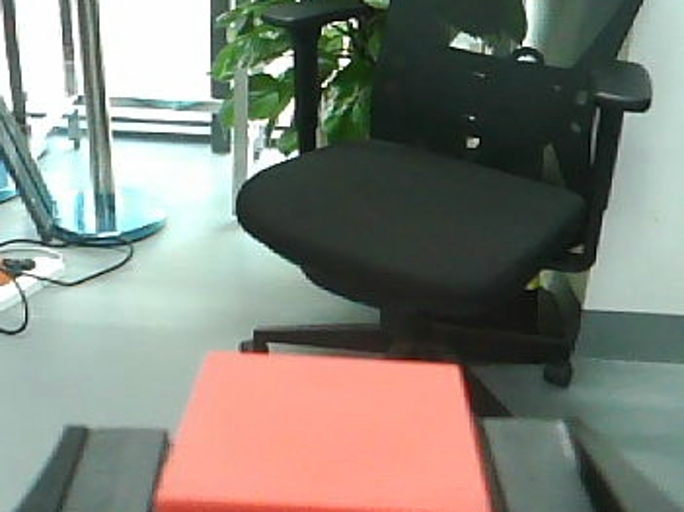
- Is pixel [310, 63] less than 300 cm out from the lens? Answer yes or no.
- yes
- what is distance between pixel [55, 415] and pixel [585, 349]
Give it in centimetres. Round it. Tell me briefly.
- Roughly 104 cm.
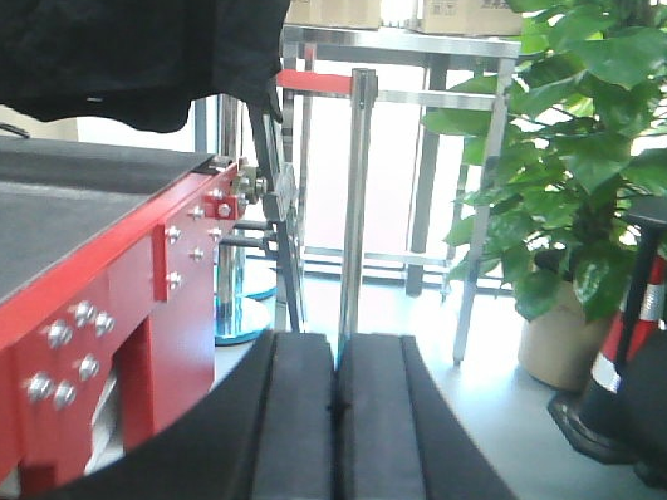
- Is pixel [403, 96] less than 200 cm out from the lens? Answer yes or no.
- yes
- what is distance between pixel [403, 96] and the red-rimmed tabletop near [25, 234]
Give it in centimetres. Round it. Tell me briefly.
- Roughly 121 cm.
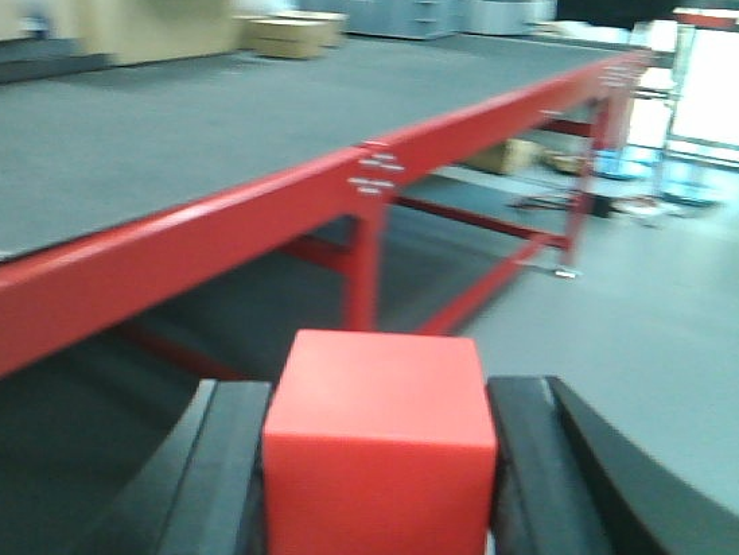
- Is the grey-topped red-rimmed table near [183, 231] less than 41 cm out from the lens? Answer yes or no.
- no
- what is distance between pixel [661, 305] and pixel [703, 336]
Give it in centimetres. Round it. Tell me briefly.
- Roughly 20 cm.
